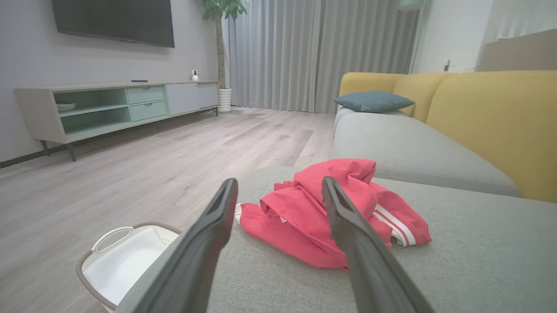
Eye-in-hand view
What's the distance to the spot at <78, 101> from the camera position?
1) 3.6 meters
2) 17.3 meters
3) 7.9 meters
4) 1.7 meters

4)

What's the camera depth reading for the spot at <477, 161>?
1) 0.5 meters
2) 0.3 meters
3) 0.7 meters
4) 0.2 meters

3)

Is the spot at <261, 39> or is the spot at <460, 134> the farther one from the camera?
1) the spot at <460, 134>
2) the spot at <261, 39>

2)

Compare the depth of the spot at <336, 48> and the spot at <453, 81>. Which is farther?
1) the spot at <453, 81>
2) the spot at <336, 48>

2)

What distance is the spot at <98, 117> from the camera at?
1) 1.9 meters
2) 3.7 meters
3) 7.2 meters

1)

Q: distance between the spot at <98, 117> and the spot at <261, 39>?
1) 2.8 meters
2) 5.7 meters
3) 11.7 meters

1)

What distance is there between the spot at <460, 134> and the spot at <453, 81>?
1) 1.5 meters
2) 0.2 meters
3) 0.8 meters
4) 0.4 meters

4)

